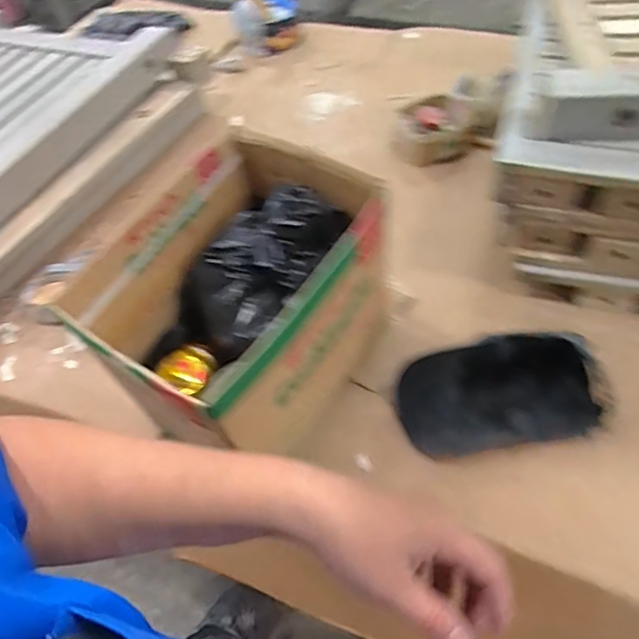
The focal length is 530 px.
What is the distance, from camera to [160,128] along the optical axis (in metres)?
1.183

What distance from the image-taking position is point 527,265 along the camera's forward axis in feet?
2.717

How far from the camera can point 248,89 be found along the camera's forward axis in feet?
4.597

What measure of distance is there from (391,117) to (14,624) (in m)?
1.169

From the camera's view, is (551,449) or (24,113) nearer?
(551,449)

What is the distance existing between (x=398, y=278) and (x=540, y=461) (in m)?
0.356

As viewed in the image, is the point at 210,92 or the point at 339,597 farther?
the point at 210,92

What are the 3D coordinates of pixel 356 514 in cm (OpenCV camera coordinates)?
(2.1, 11.1, 30.4)

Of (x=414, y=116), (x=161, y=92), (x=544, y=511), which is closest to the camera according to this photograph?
(x=544, y=511)

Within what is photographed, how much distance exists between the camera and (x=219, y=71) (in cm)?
140.5

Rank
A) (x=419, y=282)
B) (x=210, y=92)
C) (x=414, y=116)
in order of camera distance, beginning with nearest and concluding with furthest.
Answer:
(x=419, y=282) < (x=414, y=116) < (x=210, y=92)

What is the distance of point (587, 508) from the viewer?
0.637 meters

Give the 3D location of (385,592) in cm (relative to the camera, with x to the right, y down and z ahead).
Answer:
(3.6, 14.9, 29.3)

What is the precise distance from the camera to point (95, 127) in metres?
1.099

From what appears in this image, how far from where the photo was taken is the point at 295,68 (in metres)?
1.379

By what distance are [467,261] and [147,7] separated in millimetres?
1369

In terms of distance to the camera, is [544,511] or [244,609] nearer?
[544,511]

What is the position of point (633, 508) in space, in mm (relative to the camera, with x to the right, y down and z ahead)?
(371, 224, 632)

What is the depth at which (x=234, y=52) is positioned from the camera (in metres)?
1.453

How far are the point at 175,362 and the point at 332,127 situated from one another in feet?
2.436

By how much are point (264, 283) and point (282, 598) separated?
499mm

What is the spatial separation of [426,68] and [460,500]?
1.117m

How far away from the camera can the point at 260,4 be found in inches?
55.11
